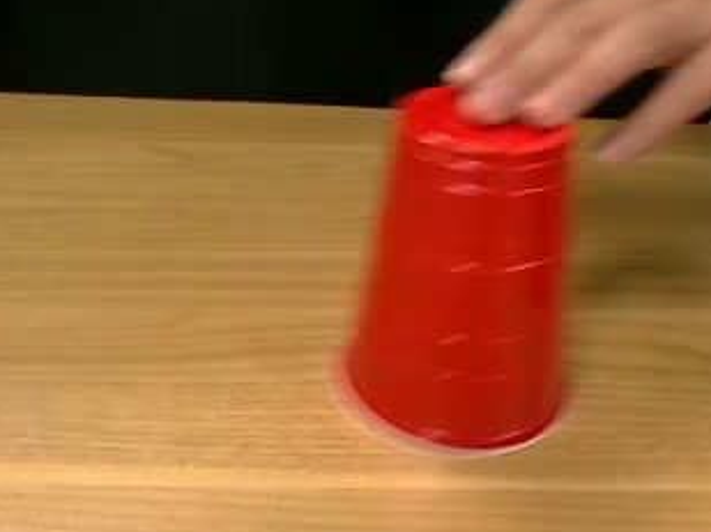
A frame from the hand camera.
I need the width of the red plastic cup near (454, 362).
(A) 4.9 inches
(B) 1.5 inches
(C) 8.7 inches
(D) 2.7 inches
D
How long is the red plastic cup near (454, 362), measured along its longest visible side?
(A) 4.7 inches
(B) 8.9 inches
A
